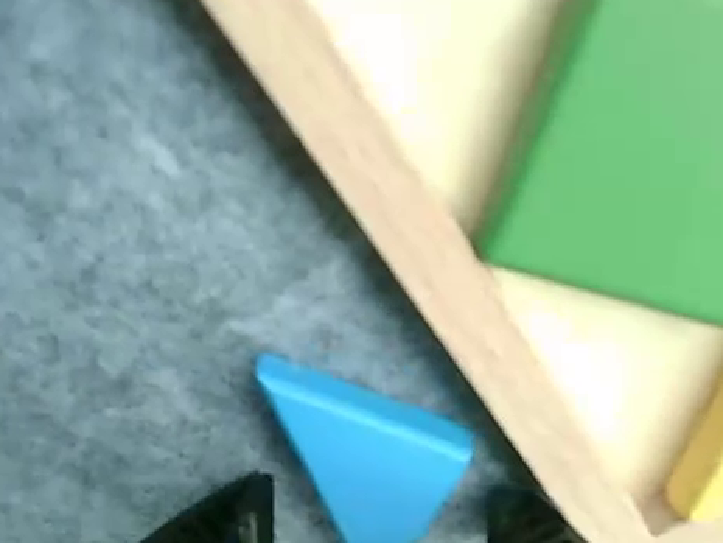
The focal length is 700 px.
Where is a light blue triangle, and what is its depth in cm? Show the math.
Position in the image: (372, 458)
Edges: (311, 480), (435, 414)
Span in pixels = √((435 - 311)² + (480 - 414)²) = 140 px
Real span ≈ 2.1 cm
Depth = focal length · real span / span in pixels = 700 · 2.1 / 140 = 10.5 cm
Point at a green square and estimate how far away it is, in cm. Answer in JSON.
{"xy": [652, 176], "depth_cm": 7.9}
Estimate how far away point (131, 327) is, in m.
0.104
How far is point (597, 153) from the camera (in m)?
0.078
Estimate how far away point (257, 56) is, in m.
0.076
